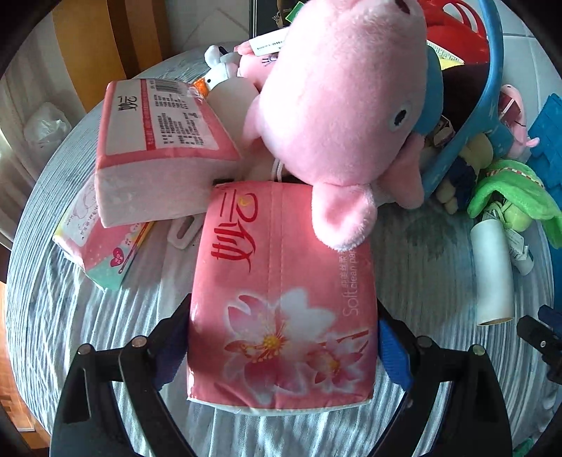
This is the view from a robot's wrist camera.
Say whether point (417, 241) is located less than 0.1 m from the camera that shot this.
no
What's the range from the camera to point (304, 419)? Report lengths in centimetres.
roughly 9.9 cm
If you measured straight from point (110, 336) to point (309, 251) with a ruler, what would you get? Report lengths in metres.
roughly 0.153 m
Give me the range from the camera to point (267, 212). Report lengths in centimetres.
roughly 10.5 cm
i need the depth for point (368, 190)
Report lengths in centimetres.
roughly 8.7 cm
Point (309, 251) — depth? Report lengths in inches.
roughly 3.9 in
